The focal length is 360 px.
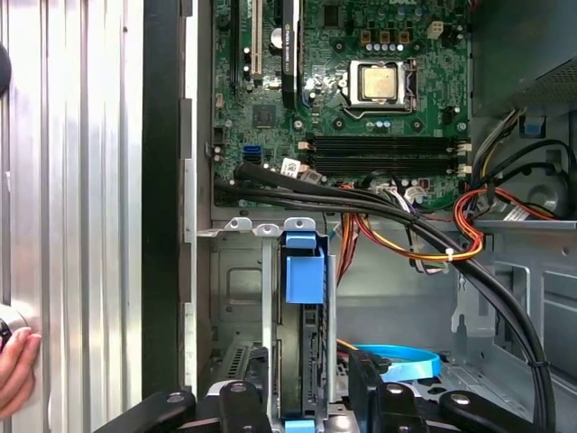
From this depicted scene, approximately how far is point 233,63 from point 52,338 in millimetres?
326

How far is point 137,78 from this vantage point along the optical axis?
13.96 inches

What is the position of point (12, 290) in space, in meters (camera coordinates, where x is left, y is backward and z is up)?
(0.279, -0.355, -0.070)

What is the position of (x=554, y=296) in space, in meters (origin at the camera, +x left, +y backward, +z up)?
(-0.174, -0.231, -0.049)

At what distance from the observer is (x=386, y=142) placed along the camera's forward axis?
0.334 m

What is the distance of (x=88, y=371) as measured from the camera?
0.357 meters

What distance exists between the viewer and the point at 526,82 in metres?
0.270

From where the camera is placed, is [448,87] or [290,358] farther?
[448,87]

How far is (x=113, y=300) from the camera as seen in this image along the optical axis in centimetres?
35.5

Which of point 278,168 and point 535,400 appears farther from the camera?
point 278,168

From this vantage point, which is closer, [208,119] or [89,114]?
[208,119]

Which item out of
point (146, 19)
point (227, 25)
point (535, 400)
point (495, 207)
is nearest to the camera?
point (146, 19)

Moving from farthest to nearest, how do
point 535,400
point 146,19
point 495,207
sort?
point 495,207
point 535,400
point 146,19

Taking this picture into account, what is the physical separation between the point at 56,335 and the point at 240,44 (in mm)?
340

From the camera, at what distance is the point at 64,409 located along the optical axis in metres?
0.356

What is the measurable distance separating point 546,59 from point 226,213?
28.0 centimetres

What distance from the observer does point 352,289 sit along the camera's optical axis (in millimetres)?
353

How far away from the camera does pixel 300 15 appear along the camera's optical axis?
0.277m

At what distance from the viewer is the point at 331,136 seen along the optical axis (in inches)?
13.10

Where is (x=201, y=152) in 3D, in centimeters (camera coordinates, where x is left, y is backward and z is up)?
(7.6, -31.1, 6.0)

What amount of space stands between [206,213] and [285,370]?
0.163 m

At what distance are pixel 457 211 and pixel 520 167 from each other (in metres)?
0.098

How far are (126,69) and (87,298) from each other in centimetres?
23.3
